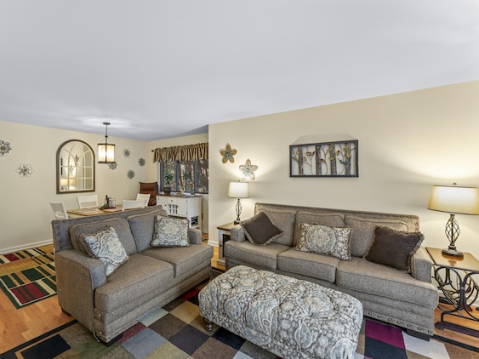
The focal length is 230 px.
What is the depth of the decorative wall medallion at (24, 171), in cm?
431.6
